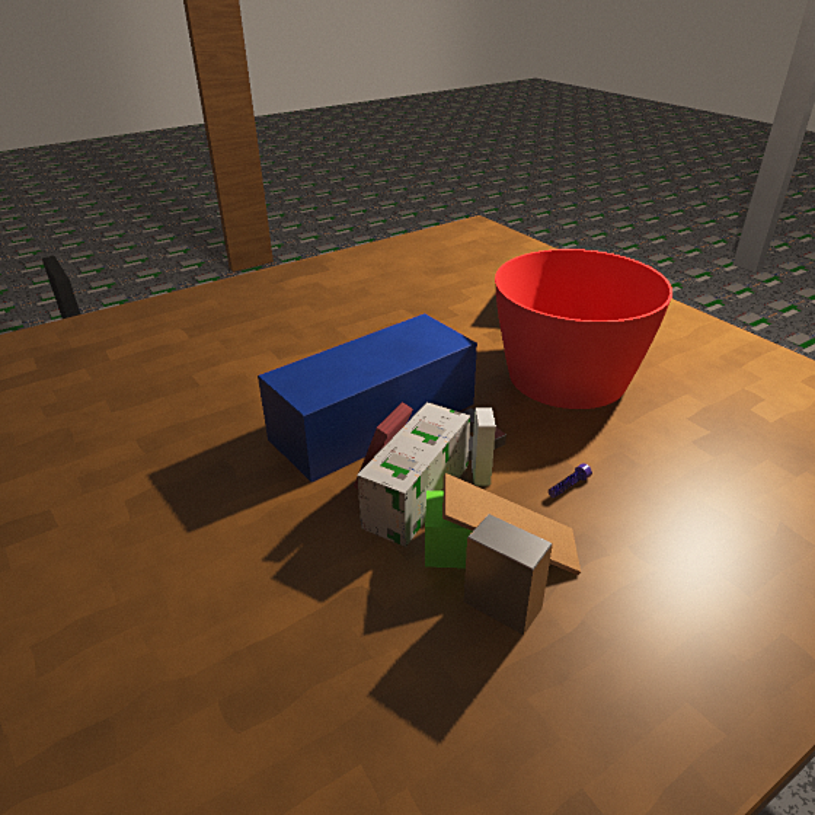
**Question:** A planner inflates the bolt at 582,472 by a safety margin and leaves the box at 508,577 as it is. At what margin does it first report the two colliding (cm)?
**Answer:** 12 cm.

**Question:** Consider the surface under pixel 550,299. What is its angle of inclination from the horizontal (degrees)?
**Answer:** 78 deg.

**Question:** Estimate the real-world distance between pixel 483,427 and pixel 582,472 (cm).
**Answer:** 12 cm.

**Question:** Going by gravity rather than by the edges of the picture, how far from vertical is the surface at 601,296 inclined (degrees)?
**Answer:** 12 deg.

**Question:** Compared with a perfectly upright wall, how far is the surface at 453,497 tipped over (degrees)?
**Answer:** 64 deg.

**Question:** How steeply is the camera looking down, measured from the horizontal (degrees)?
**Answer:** 35 deg.

